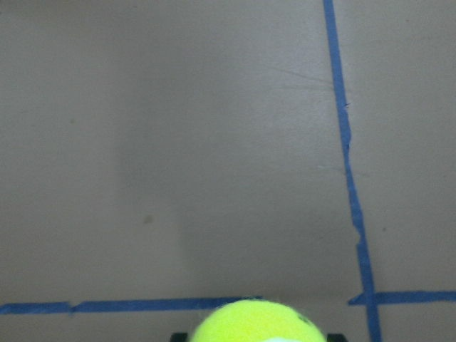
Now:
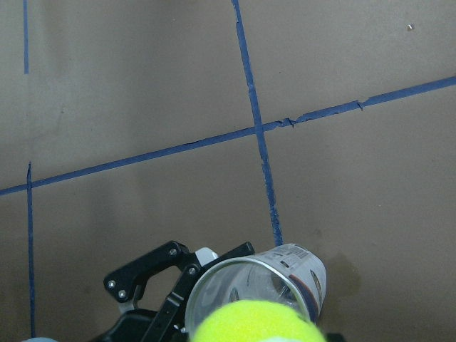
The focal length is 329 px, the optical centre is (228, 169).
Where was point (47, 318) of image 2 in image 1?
out of view
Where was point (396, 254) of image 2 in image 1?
out of view
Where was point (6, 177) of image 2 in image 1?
out of view
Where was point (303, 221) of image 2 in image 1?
out of view
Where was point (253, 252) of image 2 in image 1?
out of view
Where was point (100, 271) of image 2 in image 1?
out of view
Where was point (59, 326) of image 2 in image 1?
out of view
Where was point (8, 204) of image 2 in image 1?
out of view
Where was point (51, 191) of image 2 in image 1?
out of view
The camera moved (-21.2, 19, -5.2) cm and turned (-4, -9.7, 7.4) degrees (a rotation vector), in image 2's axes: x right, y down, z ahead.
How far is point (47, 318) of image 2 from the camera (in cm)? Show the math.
Match in image 1: out of view, so can't triangulate
Depth by eye ≈ 50.1 cm
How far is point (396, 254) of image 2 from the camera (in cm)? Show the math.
Match in image 1: out of view, so can't triangulate
Depth by eye ≈ 36.4 cm
